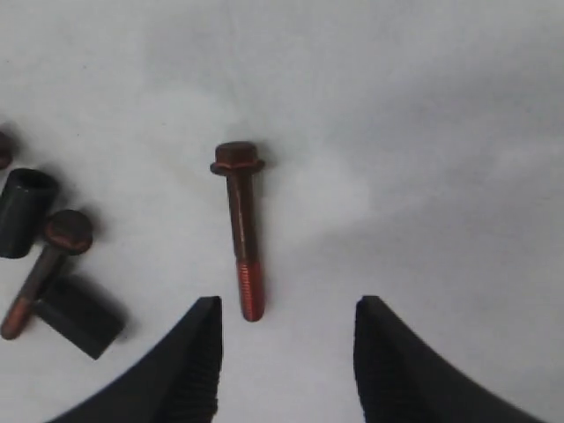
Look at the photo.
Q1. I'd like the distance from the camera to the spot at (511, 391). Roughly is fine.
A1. 0.19 metres

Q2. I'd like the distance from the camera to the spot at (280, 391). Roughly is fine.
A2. 0.20 metres

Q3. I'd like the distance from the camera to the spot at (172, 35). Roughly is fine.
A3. 0.16 metres

